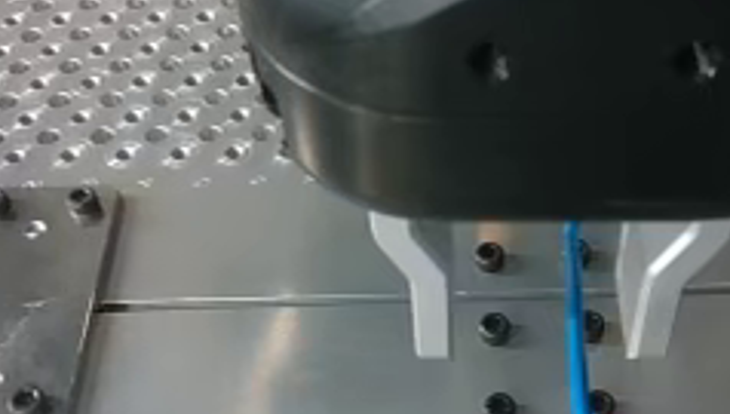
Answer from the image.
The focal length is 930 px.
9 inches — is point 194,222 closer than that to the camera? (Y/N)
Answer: N.
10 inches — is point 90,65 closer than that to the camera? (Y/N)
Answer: N.
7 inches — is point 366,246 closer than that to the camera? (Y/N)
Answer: N.
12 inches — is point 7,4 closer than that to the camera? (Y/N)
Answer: N.
